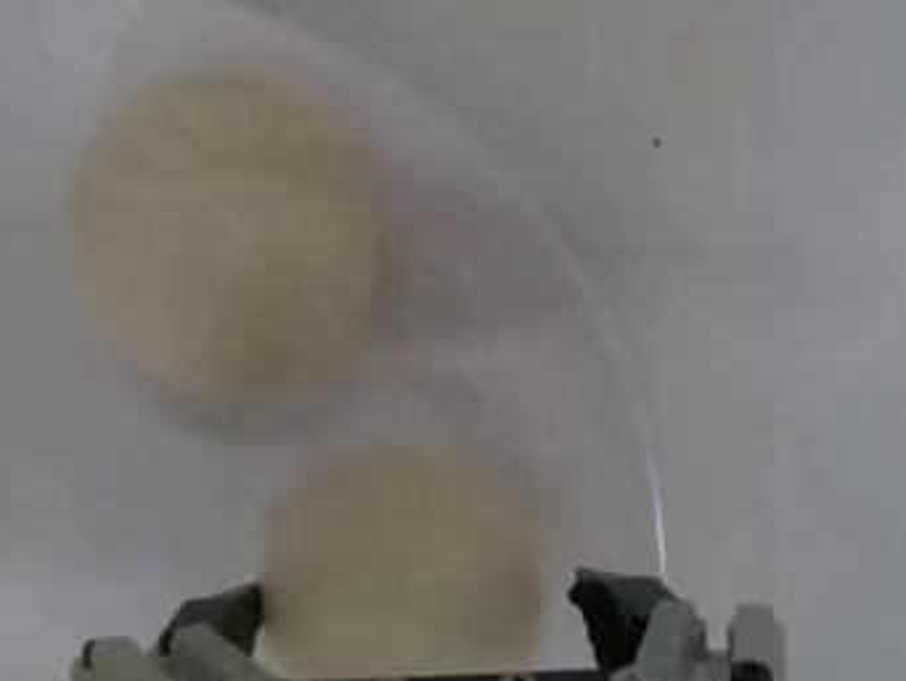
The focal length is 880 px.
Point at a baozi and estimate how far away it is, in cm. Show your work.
Pixel: (398, 552)
Edges: (263, 561), (541, 561)
Apparent size = 541 - 263 = 278 px
Real size ≈ 8.7 cm
Depth = focal length · real size / apparent size = 880 · 8.7 / 278 = 27.5 cm
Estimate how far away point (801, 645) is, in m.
0.321
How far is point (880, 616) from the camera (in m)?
0.336
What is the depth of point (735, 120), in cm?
32.7
